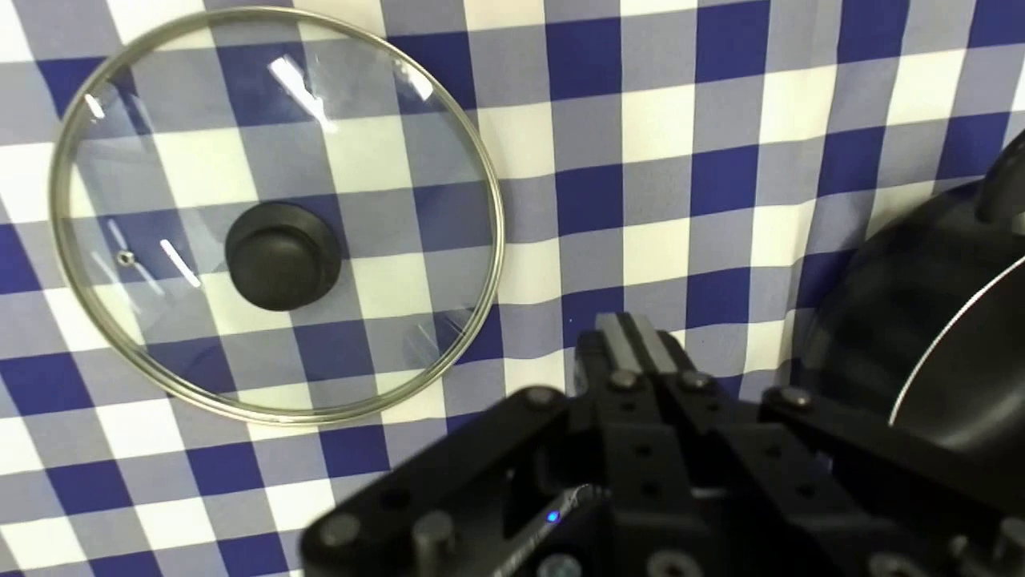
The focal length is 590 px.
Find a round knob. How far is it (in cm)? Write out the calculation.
Pixel: (283, 251)
Edge pixels: (226, 256), (340, 256)
Size in the image = 340 - 226 = 114 px
Real size ~ 5.8 cm
Distance = focal length * real size / size in the image = 590 * 5.8 / 114 = 30.0 cm
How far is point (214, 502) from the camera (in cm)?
42.2
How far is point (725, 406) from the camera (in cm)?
12.2
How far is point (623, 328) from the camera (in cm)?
16.0
